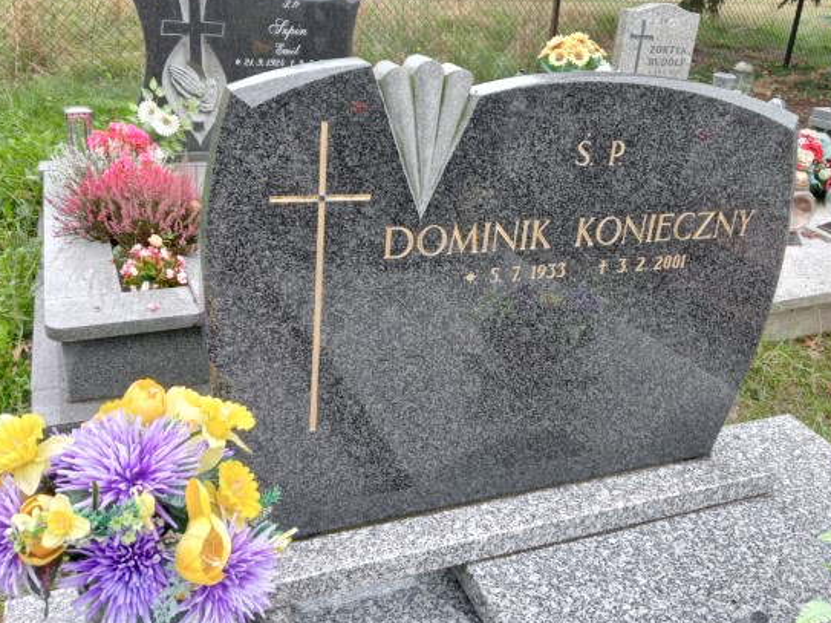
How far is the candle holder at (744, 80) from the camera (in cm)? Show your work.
Edge pixels: (744, 60), (744, 93)
True size ≈ 17.6 cm
Apparent size = 93 − 60 = 33 px
Focal length ≈ 790 px
Depth = focal length × true size ÷ apparent size = 790 × 17.6 ÷ 33 = 421.3 cm
